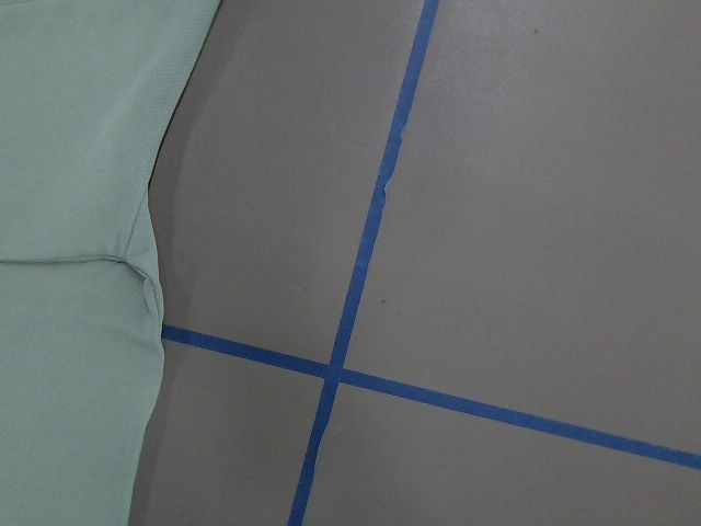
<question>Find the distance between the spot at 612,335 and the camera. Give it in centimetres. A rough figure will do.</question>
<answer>around 36cm</answer>
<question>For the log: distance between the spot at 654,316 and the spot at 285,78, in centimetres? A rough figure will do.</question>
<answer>around 31cm</answer>
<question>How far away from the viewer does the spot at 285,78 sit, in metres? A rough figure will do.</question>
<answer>around 0.35m</answer>
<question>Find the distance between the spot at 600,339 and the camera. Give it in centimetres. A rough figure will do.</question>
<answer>around 36cm</answer>
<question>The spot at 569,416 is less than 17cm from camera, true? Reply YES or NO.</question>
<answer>NO</answer>
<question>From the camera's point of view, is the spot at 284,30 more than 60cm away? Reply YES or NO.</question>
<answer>NO</answer>
